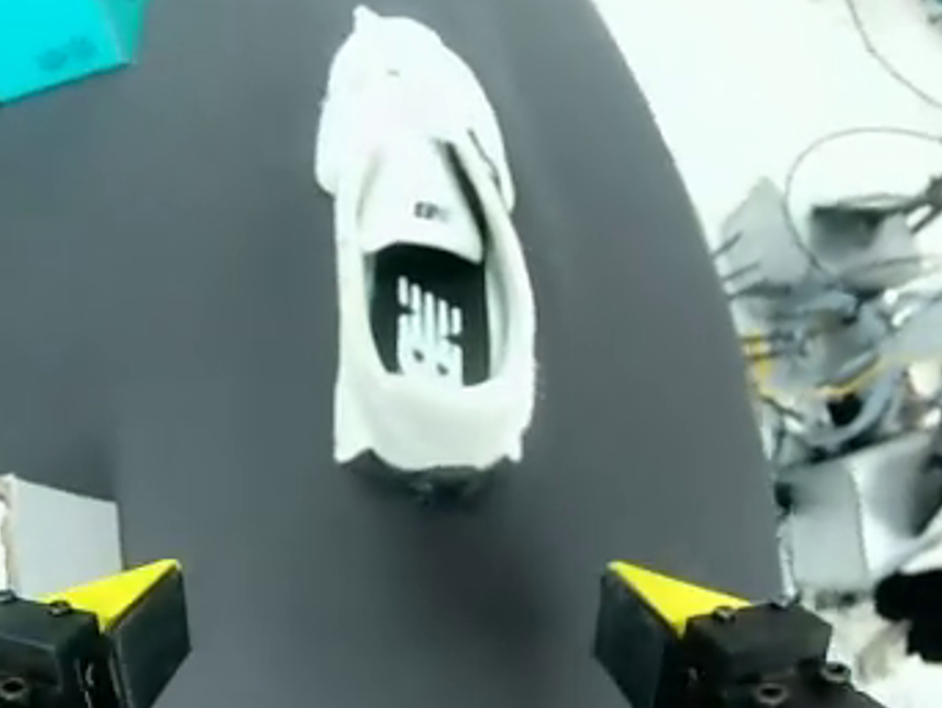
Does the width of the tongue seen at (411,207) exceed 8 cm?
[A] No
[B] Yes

[A]

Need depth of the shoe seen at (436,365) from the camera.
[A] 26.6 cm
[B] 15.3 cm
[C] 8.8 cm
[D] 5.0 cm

[A]

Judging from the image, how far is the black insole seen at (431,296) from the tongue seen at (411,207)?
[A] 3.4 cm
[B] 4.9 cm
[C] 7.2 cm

[B]

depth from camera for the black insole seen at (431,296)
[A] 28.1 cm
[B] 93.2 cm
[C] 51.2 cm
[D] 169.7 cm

[A]

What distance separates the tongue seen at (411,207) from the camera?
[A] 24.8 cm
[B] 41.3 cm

[A]

